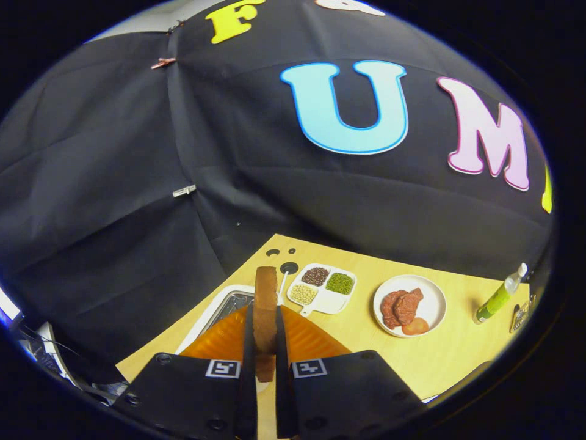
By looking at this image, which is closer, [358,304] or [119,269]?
[358,304]

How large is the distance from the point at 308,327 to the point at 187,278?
82.8 centimetres

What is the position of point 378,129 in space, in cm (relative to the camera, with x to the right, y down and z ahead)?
(22.4, -26.3, 42.9)

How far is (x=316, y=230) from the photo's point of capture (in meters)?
0.703

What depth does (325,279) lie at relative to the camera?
1.663 ft

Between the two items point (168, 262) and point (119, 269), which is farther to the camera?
point (168, 262)

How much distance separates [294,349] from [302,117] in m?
0.586

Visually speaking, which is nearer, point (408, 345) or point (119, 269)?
point (408, 345)

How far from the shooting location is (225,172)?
2.415ft

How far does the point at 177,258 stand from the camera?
2.325 feet

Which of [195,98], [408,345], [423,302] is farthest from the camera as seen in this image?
[195,98]

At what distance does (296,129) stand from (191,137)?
0.432 meters

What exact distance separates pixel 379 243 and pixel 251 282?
16.70 inches

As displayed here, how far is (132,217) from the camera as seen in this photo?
525mm

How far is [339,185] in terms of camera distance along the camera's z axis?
1.880 feet

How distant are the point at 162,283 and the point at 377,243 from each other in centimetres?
82.3

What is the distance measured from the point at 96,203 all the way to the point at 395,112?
90.3cm

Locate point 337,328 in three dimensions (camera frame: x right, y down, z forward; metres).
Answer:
(0.110, 0.275, 0.381)

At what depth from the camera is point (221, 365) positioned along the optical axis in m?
0.056

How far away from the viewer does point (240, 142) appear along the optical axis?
639 millimetres

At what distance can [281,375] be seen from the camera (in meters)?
0.060

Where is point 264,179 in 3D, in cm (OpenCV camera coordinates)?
(-9.9, -16.2, 68.8)

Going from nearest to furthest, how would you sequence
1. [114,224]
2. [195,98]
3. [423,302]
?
[423,302], [114,224], [195,98]
